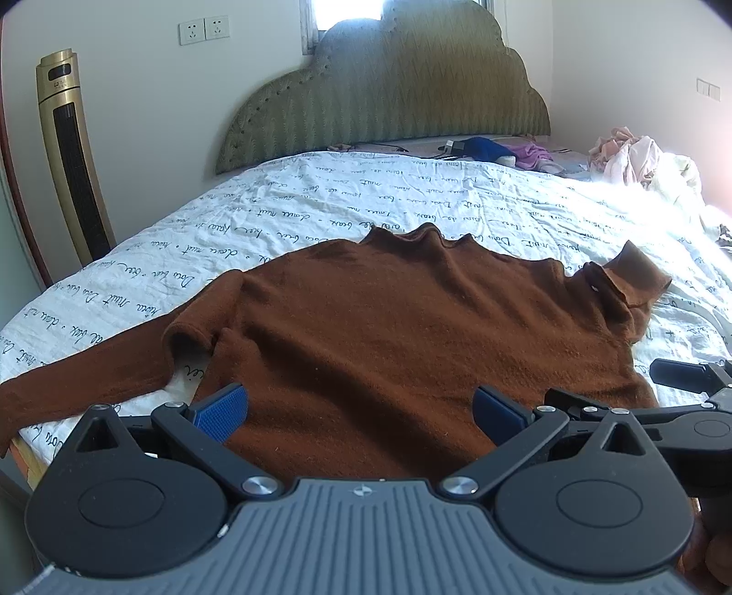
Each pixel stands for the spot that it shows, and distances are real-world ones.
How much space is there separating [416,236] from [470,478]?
1.295ft

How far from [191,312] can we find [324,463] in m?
0.17

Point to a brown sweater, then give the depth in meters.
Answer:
(403, 339), 0.305 meters

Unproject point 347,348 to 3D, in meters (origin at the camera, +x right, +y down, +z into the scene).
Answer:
(-0.012, 0.036, 0.296)

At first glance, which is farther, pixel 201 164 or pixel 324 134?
pixel 324 134

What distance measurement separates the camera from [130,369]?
0.875ft

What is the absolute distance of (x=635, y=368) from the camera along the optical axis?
25.9cm

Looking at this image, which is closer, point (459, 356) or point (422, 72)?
point (459, 356)

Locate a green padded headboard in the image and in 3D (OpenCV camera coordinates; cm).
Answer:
(389, 101), at (11.6, -83.9, 121.6)

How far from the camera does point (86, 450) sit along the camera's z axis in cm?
6.3

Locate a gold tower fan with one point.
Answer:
[73,156]

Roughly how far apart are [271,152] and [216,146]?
19.8 centimetres

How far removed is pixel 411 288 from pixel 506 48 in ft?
6.21

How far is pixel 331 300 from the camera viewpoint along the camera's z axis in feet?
1.16

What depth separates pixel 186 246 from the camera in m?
0.46

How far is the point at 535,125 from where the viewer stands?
178.0cm

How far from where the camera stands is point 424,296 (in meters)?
0.36

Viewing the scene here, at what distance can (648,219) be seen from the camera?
0.54m

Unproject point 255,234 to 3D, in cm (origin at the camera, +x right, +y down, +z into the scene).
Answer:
(-15.5, -10.6, 48.1)

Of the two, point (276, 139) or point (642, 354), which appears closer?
point (642, 354)
